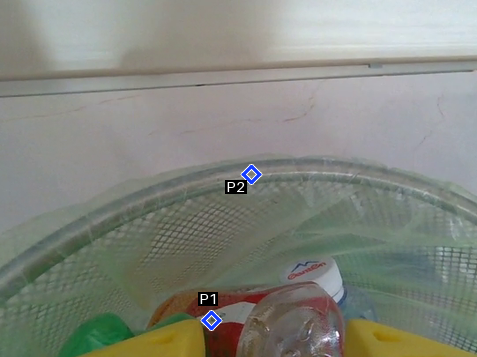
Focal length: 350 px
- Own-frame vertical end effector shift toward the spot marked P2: up
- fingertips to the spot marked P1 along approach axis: 2.8 centimetres
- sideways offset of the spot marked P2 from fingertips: left: 0.7 centimetres
